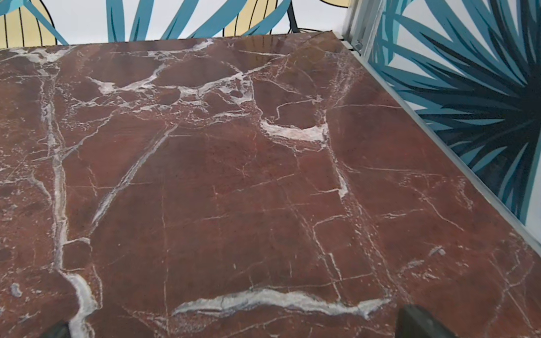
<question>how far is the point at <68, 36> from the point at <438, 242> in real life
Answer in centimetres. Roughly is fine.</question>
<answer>46 cm.</answer>
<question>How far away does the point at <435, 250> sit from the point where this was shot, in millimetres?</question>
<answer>253 mm.</answer>
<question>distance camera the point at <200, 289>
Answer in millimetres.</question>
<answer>209 mm.</answer>
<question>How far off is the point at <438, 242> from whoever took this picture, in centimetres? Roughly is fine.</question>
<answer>26 cm.</answer>
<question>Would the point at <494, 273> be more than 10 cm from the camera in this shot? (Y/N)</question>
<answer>Y.</answer>
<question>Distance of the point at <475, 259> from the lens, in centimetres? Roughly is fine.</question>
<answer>25 cm.</answer>
